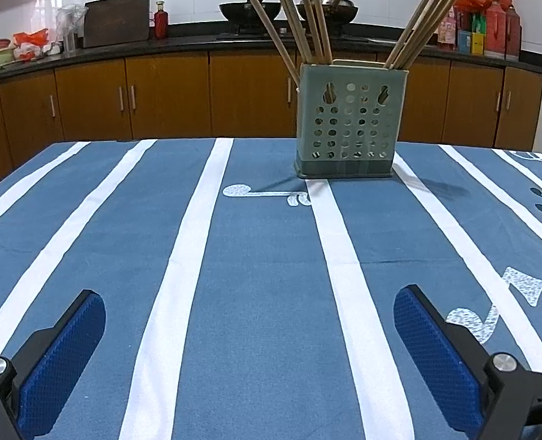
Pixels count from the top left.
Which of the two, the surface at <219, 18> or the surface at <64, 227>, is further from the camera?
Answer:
surface at <219, 18>
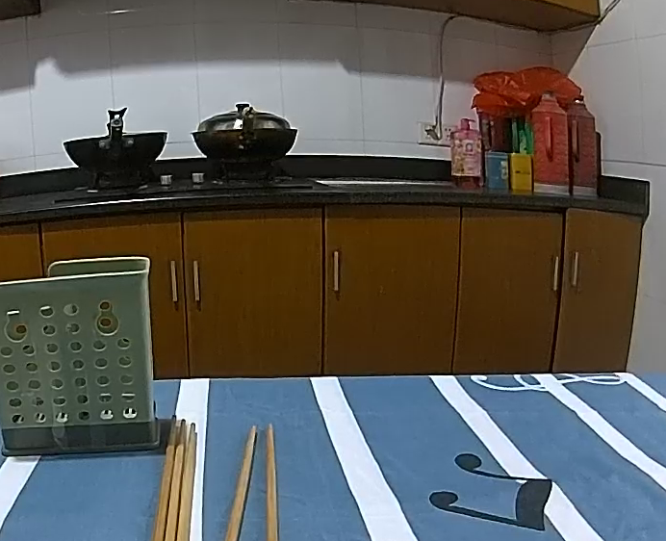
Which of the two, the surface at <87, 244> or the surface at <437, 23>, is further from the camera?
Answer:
surface at <437, 23>
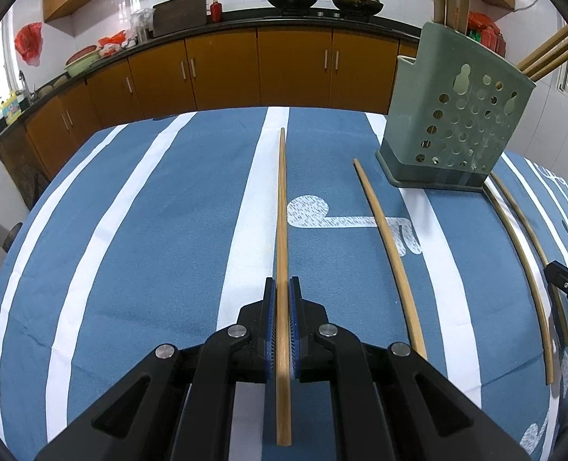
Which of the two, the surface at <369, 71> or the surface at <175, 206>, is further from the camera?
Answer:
surface at <369, 71>
